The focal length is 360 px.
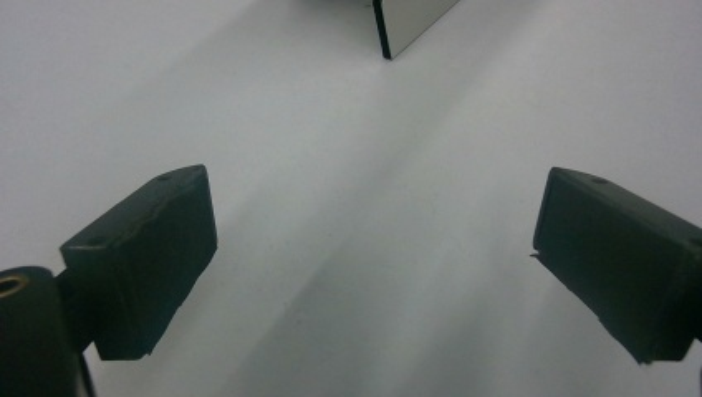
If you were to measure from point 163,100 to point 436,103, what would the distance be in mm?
134

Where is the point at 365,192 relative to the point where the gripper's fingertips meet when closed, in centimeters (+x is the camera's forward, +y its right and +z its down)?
(3.5, 0.1, 0.2)

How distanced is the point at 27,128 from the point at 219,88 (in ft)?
0.317

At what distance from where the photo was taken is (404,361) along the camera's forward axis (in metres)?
0.110

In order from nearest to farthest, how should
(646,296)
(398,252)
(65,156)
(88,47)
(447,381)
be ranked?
(646,296) → (447,381) → (398,252) → (65,156) → (88,47)

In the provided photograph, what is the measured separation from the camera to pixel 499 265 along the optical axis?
0.123 m

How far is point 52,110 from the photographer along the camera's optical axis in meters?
0.183

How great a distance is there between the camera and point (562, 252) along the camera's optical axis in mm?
82

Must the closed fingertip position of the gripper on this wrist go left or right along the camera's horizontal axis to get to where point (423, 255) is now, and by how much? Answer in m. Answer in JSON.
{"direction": "right", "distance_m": 0.021}

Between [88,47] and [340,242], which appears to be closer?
[340,242]

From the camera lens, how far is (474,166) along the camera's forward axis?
0.145 meters

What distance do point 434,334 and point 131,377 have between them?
97 mm

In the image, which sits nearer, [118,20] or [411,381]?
[411,381]

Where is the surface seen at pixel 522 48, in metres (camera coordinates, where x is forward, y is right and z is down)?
(0.179, 0.086, -0.075)

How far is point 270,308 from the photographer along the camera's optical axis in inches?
4.78

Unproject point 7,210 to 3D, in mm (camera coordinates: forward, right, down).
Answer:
(152, -146, 5)

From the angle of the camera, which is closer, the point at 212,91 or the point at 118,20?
the point at 212,91

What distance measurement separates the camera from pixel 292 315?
4.71 inches

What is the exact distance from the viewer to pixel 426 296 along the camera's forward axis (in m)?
0.119

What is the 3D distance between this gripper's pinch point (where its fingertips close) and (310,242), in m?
0.038

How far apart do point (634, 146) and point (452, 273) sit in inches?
3.75

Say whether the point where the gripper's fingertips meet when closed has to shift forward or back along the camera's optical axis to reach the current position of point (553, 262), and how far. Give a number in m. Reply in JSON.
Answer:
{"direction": "back", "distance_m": 0.023}

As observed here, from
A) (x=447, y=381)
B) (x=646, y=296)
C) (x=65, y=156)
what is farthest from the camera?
(x=65, y=156)

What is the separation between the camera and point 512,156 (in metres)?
0.146

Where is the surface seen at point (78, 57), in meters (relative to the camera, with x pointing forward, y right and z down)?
(0.204, -0.156, -0.081)

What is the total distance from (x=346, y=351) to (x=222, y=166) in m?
0.093

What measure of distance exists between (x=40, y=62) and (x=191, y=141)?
12.4 centimetres
